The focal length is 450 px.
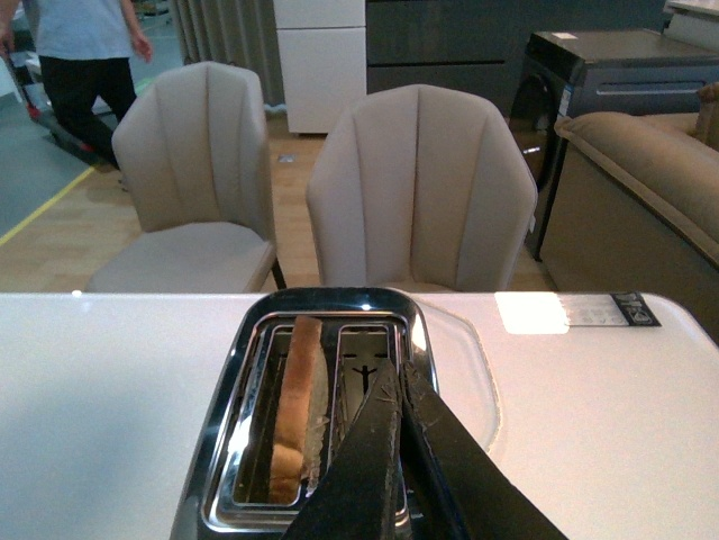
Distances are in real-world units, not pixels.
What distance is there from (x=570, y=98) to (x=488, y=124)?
0.968 m

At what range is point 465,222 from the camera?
1.073 metres

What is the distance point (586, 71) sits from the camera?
1635 mm

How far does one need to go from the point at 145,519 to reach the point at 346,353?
0.265 meters

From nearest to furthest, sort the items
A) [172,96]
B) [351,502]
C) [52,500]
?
[351,502], [52,500], [172,96]

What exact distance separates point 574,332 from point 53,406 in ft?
2.236

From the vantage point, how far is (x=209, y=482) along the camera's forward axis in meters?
0.255

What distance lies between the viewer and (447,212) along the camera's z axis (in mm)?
1074

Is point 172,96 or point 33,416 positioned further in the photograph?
point 172,96

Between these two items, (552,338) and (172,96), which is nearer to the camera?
(552,338)

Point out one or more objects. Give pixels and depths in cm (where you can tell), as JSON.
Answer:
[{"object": "sofa", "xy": [646, 156], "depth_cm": 125.0}, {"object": "person", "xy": [84, 55]}, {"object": "bread", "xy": [298, 401], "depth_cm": 26.0}]

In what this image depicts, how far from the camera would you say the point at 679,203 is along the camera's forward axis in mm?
1102

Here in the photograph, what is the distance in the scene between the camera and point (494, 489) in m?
0.064

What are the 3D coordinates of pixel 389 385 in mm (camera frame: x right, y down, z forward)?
(6, 22, 88)

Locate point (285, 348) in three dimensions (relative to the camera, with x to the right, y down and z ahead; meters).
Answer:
(-0.058, 0.058, 0.355)

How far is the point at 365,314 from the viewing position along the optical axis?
14.45 inches

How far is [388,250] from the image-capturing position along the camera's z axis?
3.688 ft

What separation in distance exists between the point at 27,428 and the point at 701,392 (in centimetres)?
80.3
